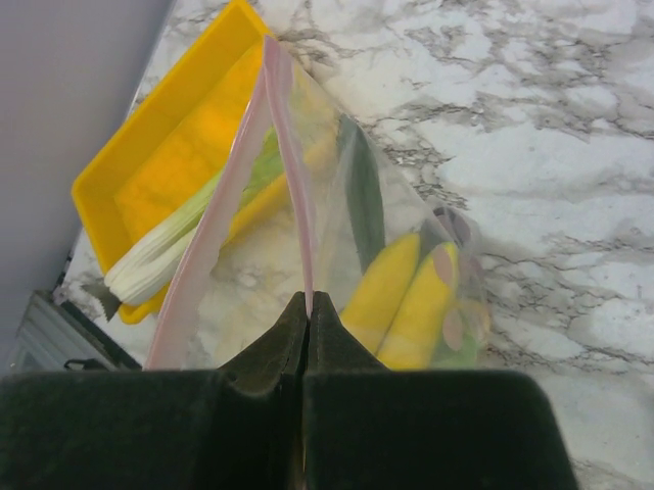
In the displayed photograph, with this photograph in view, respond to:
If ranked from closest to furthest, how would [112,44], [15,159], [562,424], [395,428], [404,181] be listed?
[395,428] < [562,424] < [404,181] < [15,159] < [112,44]

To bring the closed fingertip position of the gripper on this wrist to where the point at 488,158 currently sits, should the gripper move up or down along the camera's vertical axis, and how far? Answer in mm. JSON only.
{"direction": "up", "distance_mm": 109}

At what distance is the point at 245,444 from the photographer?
46 mm

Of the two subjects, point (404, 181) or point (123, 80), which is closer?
point (404, 181)

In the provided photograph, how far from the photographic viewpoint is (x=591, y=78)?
371mm

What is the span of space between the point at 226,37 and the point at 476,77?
1.047ft

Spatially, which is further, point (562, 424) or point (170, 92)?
point (170, 92)

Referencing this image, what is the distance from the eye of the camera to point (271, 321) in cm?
49.0

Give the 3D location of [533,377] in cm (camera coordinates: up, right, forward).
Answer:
(-11.9, 18.7, 36.4)

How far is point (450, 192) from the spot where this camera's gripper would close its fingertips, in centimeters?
30.6

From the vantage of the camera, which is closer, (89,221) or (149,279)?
(149,279)

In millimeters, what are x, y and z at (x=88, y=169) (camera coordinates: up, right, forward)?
(112, -350, 576)

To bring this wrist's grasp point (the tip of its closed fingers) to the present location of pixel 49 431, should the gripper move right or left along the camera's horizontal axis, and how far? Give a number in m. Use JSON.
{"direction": "left", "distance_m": 0.016}

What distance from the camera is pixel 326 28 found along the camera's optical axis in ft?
1.650

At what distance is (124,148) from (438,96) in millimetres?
439

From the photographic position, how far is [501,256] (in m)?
0.388

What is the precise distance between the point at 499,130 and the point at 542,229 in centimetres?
10.8

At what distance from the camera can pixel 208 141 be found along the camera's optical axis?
0.561 m

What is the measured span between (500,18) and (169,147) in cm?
46.2

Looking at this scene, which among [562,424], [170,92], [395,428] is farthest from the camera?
[170,92]

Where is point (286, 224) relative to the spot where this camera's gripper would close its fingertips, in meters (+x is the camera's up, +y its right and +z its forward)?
(0.048, -0.047, 0.346)

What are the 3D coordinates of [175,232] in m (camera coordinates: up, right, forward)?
(0.017, -0.176, 0.456)

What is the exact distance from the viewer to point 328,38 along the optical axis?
1.639ft

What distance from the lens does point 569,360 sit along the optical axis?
1.161ft

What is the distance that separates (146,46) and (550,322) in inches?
28.66

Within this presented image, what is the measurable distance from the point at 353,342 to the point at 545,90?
39.9 centimetres

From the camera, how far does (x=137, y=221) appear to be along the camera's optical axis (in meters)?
0.607
